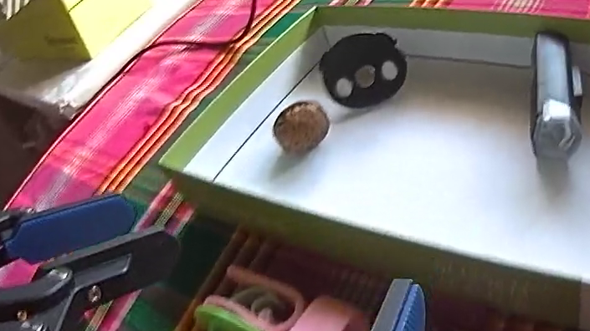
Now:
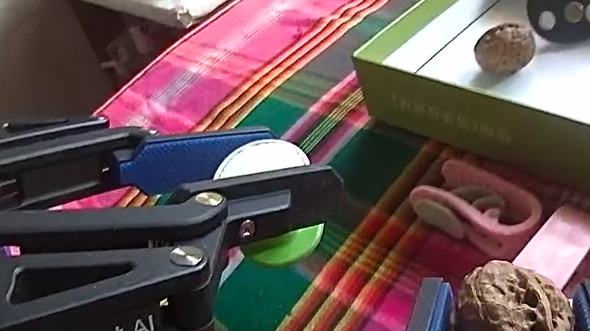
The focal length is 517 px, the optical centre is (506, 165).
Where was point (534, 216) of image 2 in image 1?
[295, 314]
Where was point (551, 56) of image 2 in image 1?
[350, 123]
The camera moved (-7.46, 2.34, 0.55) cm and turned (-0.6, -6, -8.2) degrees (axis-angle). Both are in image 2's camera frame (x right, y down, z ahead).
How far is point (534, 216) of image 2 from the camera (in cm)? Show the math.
Match in image 1: (295, 314)
Lens distortion: too large to triangulate
Estimated depth ≈ 17.7 cm
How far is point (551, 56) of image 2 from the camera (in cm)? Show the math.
Match in image 1: (350, 123)
Lens distortion: small
With the camera's turn undone = (350, 123) rotated by (0.6, 6, 8.2) degrees = (415, 101)
Disparity in x = 415 - 551 = -136 px
Pixels from centre = 415 - 506 = -91 px
Depth = (focal length · move right - pixels from centre · move ahead) / disparity = (517 · (-7.46) - (-91) · 0.55) / (-136) = (-3856.82 - (-50.05)) / (-136) = -3806.77 / (-136) = 28.0 cm
